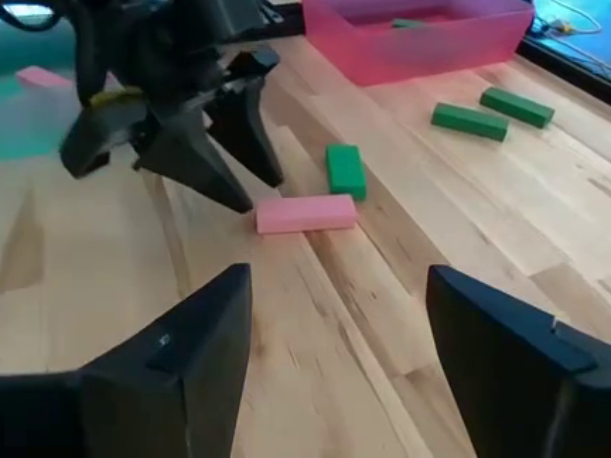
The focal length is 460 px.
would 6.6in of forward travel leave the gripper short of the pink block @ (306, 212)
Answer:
yes
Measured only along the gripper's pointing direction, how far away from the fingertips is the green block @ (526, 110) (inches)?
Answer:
15.3in
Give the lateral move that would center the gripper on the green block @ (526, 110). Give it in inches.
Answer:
right by 8.6in
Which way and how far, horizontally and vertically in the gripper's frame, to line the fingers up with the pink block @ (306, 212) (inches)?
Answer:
left by 0.5in and down by 2.9in
